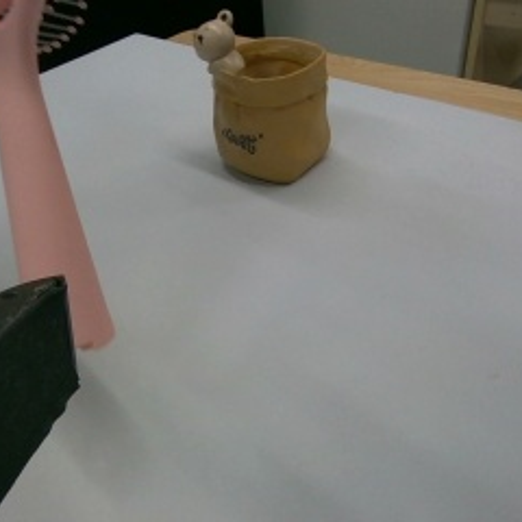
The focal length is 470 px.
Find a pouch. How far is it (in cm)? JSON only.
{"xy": [275, 107], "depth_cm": 29.6}
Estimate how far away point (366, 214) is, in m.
0.296
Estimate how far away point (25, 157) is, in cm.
18.3
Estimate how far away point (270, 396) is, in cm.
21.1
